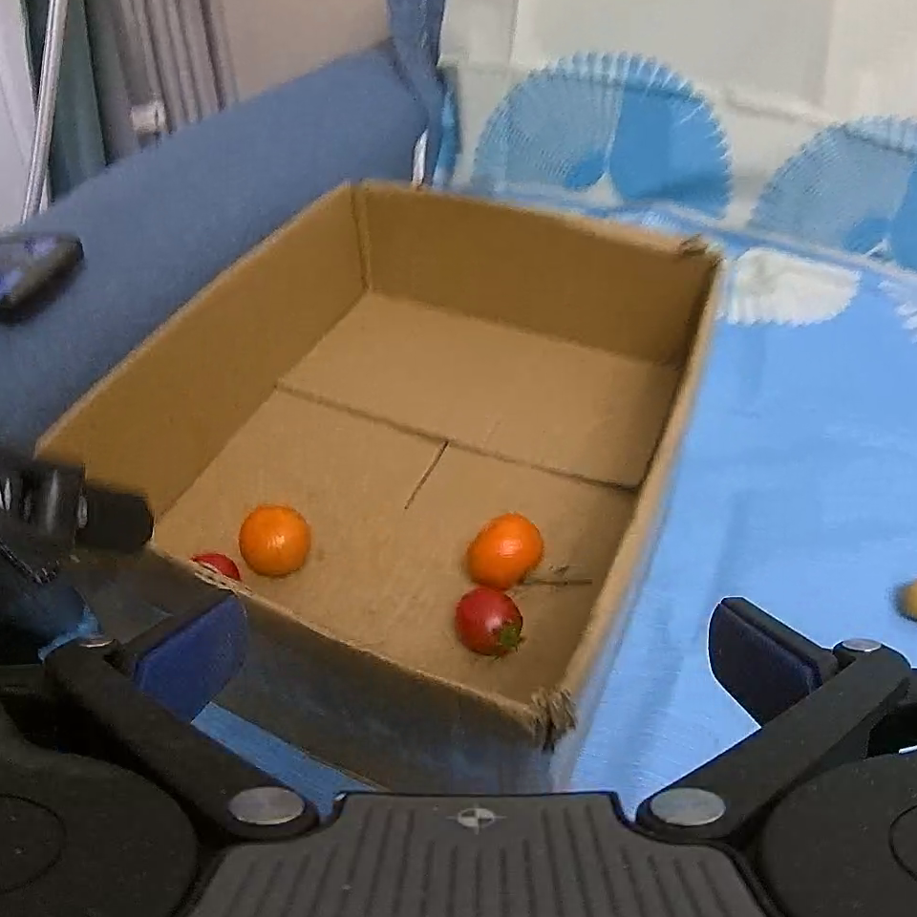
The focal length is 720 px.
Set the gripper width for the red tomato at (487,620): how wide is it? Reply in plain English. Answer: roughly 3.1 cm
Which has more distance from the camera: the red tomato at (487,620) or the cardboard box? Reply in plain English. Answer: The cardboard box sits farther back.
